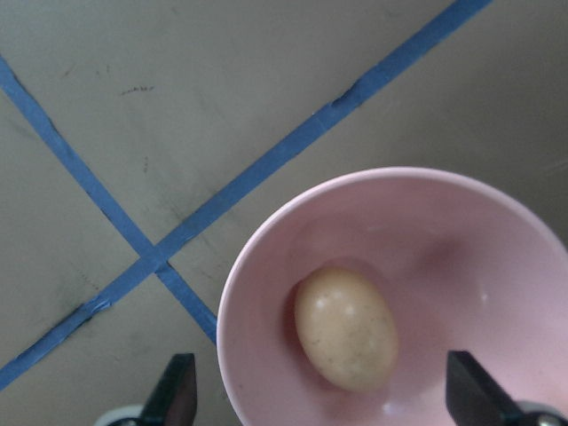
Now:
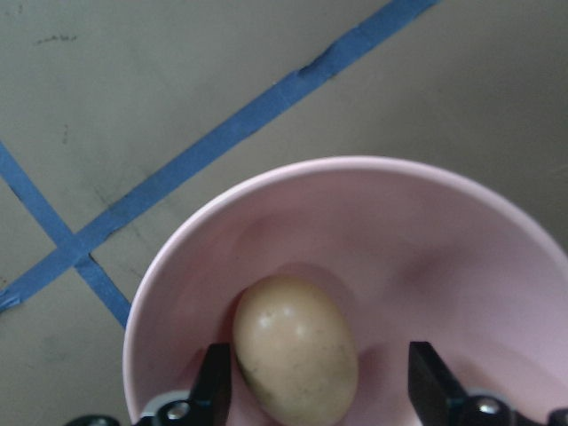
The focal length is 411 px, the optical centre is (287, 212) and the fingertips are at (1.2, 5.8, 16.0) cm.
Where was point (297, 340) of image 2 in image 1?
[349, 315]
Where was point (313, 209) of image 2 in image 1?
[351, 212]
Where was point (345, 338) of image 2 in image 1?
[386, 312]
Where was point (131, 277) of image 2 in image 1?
[202, 278]
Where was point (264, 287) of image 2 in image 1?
[319, 275]
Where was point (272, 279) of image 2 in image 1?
[322, 270]
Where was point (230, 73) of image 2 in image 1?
[277, 107]
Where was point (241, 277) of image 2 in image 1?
[297, 271]
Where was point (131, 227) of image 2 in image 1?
[201, 237]
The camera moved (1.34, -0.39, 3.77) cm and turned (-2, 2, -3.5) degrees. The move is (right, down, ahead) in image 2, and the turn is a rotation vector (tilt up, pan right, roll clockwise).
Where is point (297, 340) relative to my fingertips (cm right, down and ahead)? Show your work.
Match in image 1: (349, 315)
Lens distortion: small
Without the rotation = (349, 315) rotated by (2, -2, 3.5) degrees = (328, 303)
Shift in y = 303 - 340 = -37 px
Pixels from centre = 303 - 212 = 91 px
Depth = (focal length * move down - pixels from centre * move ahead) / shift = (411 * (-0.39) - 91 * 3.77) / (-37) = (-160.29 - 343.07) / (-37) = -503.36 / (-37) = 13.6 cm
Right of the camera = (x - centre x) * depth / focal length = (297 - 287) * 13.6 / 411 = 0.3 cm
Down from the camera = (y - centre y) * depth / focal length = (340 - 212) * 13.6 / 411 = 4.2 cm
Offset = (right, down, depth) - fingertips = (0.3, 4.2, 13.6) - (1.2, 5.8, 16.0) = (-0.9, -1.6, -2.4) cm
Between the fingers? no
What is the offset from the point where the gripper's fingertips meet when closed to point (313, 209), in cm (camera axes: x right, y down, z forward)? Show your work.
Match in image 1: (351, 212)
Lens distortion: small
Without the rotation = (351, 212) rotated by (2, -2, 3.5) degrees = (337, 201)
Shift in x = 337 - 313 = 24 px
Pixels from centre = 337 - 287 = 50 px
Depth = (focal length * move right - pixels from centre * move ahead) / shift = (411 * 1.34 - 50 * 3.77) / 24 = (550.74 - 188.5) / 24 = 362.24 / 24 = 15.1 cm
Right of the camera = (x - centre x) * depth / focal length = (313 - 287) * 15.1 / 411 = 1.0 cm
Down from the camera = (y - centre y) * depth / focal length = (209 - 212) * 15.1 / 411 = -0.1 cm
Offset = (right, down, depth) - fingertips = (1.0, -0.1, 15.1) - (1.2, 5.8, 16.0) = (-0.2, -5.9, -0.9) cm
Between the fingers? no
